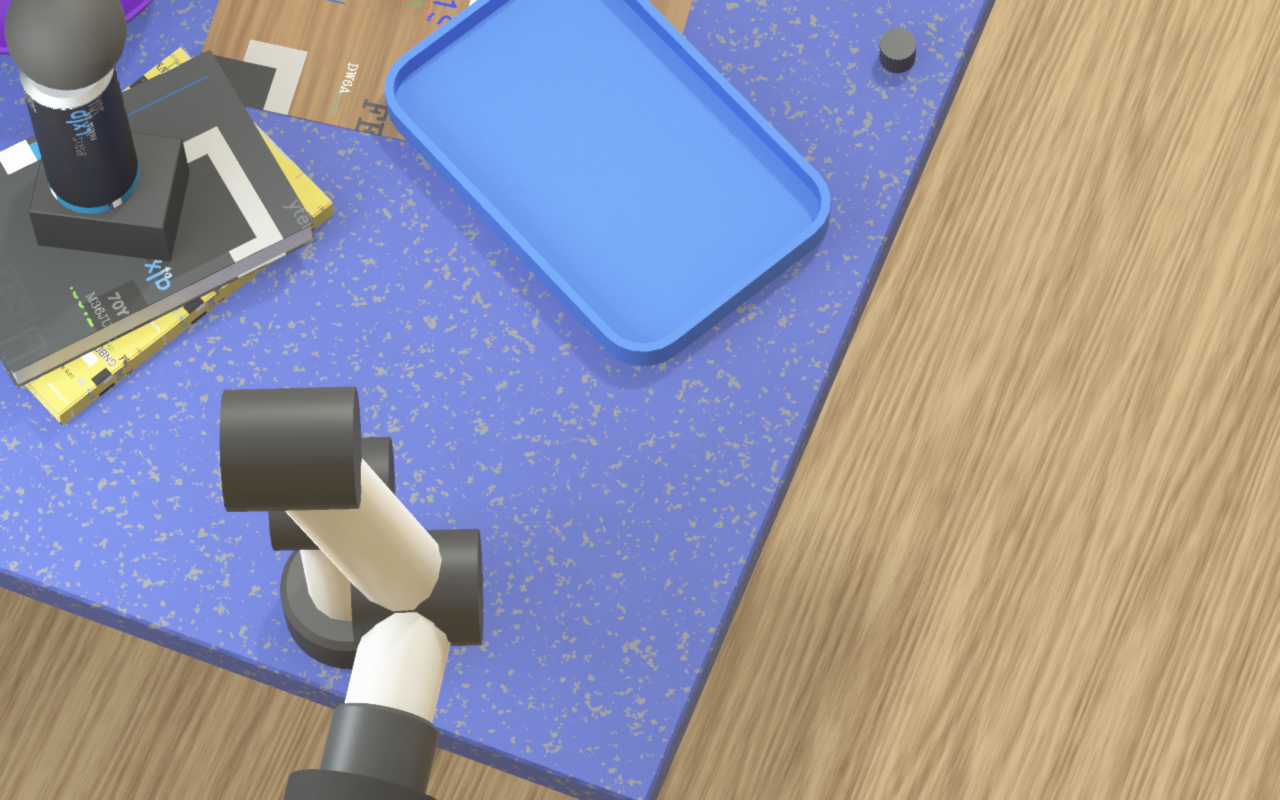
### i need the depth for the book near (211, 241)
3.00 meters

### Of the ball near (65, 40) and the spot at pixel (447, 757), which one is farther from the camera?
the spot at pixel (447, 757)

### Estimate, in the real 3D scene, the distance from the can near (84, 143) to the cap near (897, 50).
0.50 meters

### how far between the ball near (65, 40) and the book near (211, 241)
0.24 meters

